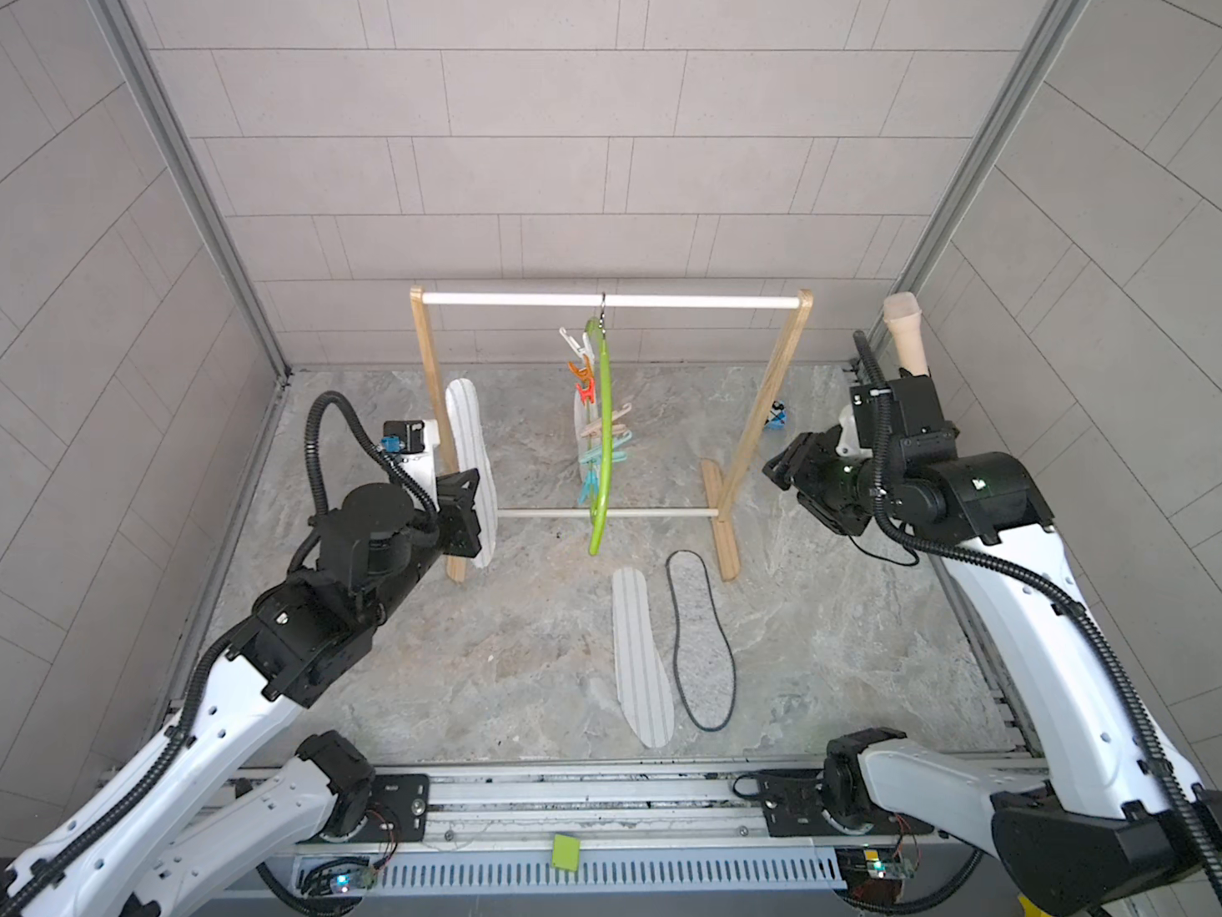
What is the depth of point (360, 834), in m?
0.713
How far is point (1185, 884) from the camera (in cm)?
34.8
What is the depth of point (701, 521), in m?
1.005
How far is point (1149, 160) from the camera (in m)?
0.680
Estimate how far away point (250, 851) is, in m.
0.543
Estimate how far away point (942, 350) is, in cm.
102.9
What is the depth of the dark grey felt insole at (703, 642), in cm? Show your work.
Edge pixels: (697, 553), (709, 732)
Physical span ≈ 24.9 cm
Apparent span = √((709 - 697)² + (732 - 553)²) = 179 px
Focal length ≈ 610 px
Depth = focal length × physical span / apparent span = 610 × 24.9 / 179 = 84.9 cm
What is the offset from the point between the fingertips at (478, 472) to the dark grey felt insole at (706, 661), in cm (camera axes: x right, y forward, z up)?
29.7, 17.0, -27.7
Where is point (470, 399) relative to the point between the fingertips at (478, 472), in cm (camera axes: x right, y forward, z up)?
-0.6, -2.1, 8.1
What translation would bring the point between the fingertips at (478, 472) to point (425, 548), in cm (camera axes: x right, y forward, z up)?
-3.4, -12.0, -5.8
